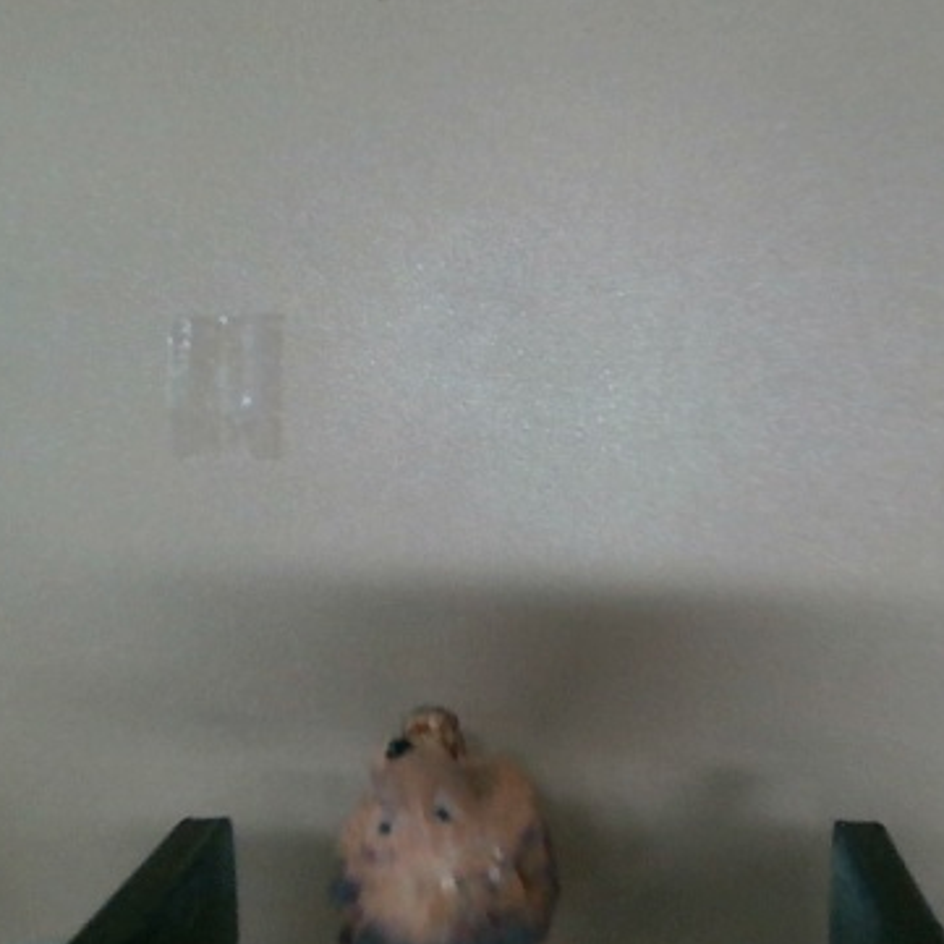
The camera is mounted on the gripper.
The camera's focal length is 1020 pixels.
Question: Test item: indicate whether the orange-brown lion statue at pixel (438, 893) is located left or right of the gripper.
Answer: left

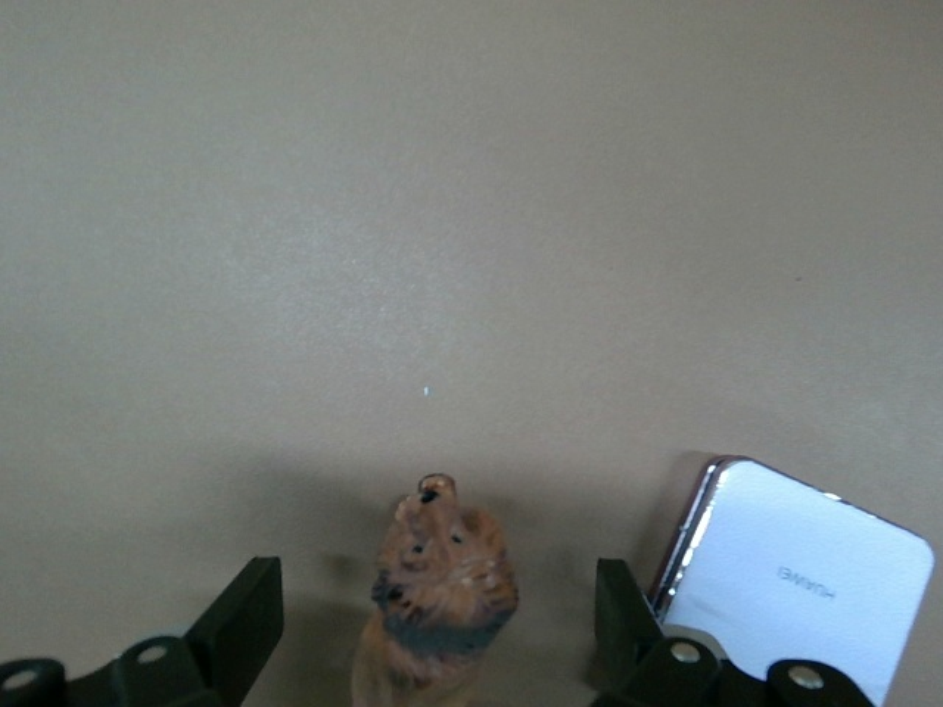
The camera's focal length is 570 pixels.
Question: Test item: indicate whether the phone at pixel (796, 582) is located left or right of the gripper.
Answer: right

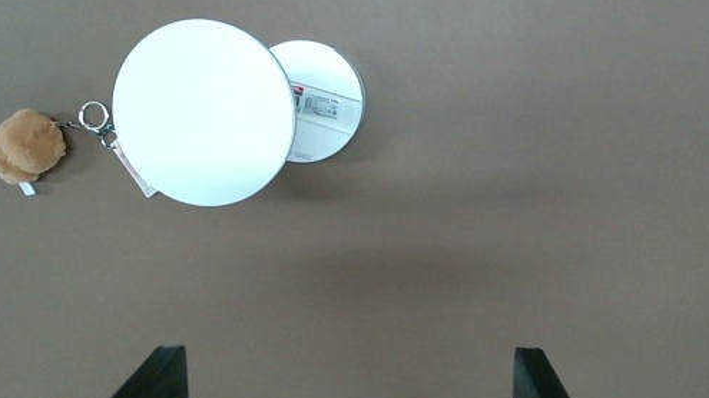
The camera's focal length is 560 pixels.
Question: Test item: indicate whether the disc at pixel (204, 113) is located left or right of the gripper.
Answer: left

